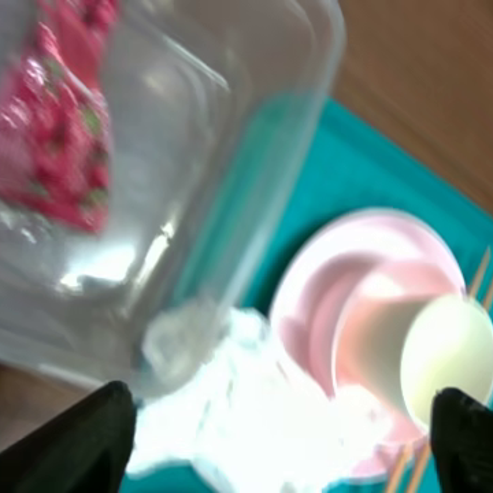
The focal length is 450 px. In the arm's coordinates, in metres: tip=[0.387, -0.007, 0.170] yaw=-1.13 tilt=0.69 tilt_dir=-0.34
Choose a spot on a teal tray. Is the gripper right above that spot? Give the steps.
Teal tray: pixel (360, 173)
Where the gripper would land: (124, 311)
Offset right in the image: about 0.165 m
Offset up in the image: about 0.092 m
Image right, in the arm's axes = (cos(yaw), sin(yaw)) = (cos(-1.13), sin(-1.13)) = (0.427, -0.904)
Image up, in the arm's axes = (-sin(yaw), cos(yaw)) = (0.904, 0.427)
Move = offset right * image right + offset up * image up = 0.165 * (0.427, -0.904) + 0.092 * (0.904, 0.427) = (0.154, -0.110) m
New position = tip + move = (0.387, -0.007) + (0.154, -0.110) = (0.541, -0.117) m
Distance to move = sqrt(0.154^2 + (-0.110)^2) = 0.189 m
Lined up (within 0.02 m)? 0.189 >= 0.02, so no
